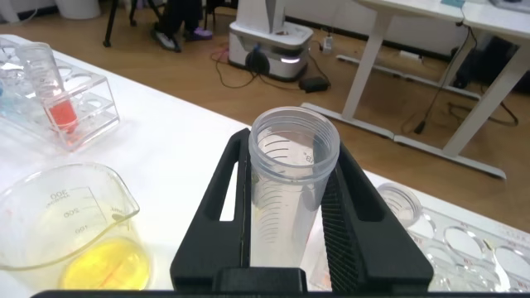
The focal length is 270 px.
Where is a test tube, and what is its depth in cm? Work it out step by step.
Location: (34, 53)
Opposite edges: (29, 43), (71, 132)
Size in pixels = √((71 − 29)² + (132 − 43)²) = 98 px
Physical size ≈ 11.1 cm
Depth = focal length × physical size / size in pixels = 270 × 11.1 / 98 = 30.6 cm
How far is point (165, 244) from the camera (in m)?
0.267
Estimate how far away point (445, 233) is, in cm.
22.6
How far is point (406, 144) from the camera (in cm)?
156.7
